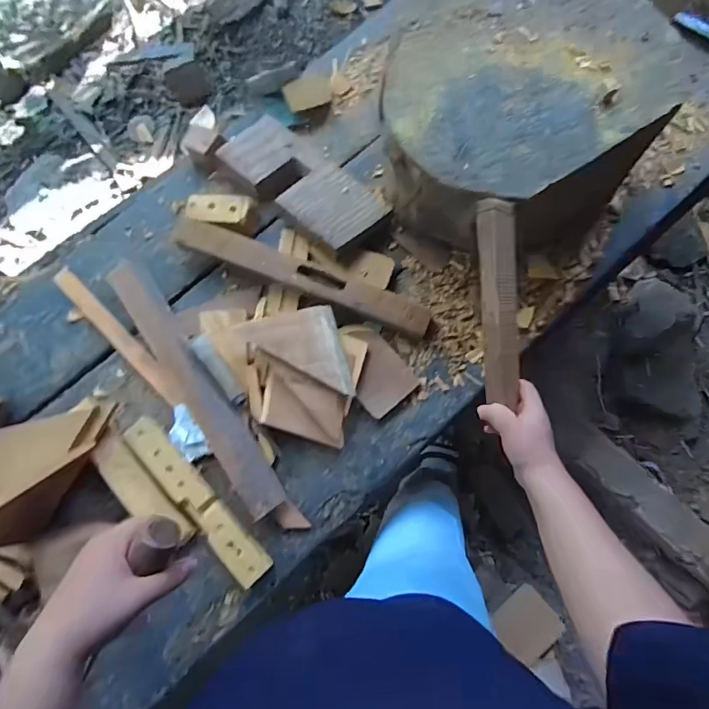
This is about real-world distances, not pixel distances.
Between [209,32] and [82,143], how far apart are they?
0.555 m

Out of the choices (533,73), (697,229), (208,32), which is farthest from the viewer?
(208,32)

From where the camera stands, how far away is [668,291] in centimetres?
127.4

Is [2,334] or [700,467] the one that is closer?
[2,334]

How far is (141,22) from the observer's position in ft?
5.175

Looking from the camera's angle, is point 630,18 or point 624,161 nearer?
point 630,18

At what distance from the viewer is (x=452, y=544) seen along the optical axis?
29.06 inches

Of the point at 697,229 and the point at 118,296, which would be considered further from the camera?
the point at 697,229

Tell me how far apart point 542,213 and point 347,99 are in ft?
1.367

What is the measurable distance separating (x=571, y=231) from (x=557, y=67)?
23.9 centimetres

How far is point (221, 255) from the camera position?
741 millimetres

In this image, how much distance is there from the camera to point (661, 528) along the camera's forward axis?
3.714 ft

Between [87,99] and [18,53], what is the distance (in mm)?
282

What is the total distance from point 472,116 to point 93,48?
61.42 inches

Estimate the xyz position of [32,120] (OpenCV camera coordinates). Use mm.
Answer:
(-1045, -756, 1511)

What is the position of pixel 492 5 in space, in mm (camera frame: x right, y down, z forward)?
(197, -498, 675)

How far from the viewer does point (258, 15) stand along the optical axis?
5.238 ft

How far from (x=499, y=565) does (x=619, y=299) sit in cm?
81.7

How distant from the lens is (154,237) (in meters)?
0.821

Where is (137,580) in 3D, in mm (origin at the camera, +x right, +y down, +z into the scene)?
(-170, 176, 367)

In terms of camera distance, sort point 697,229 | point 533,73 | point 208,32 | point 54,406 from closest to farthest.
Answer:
1. point 533,73
2. point 54,406
3. point 697,229
4. point 208,32

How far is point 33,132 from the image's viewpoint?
1508 millimetres

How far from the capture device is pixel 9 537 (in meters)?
0.618
